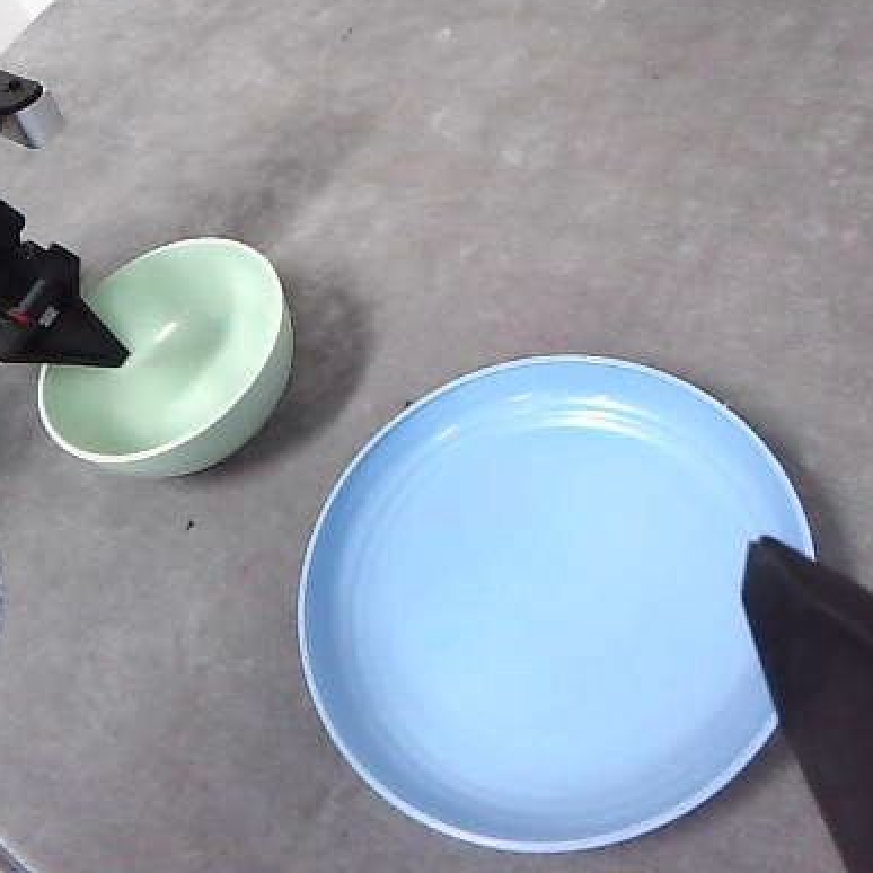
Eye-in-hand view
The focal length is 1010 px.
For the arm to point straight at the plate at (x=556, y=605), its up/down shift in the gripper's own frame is 17 cm down.
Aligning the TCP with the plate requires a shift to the right.
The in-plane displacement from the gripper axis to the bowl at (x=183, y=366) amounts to 10 cm to the left and 15 cm down.
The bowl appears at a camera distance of 56 cm.
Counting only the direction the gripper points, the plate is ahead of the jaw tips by 23 cm.
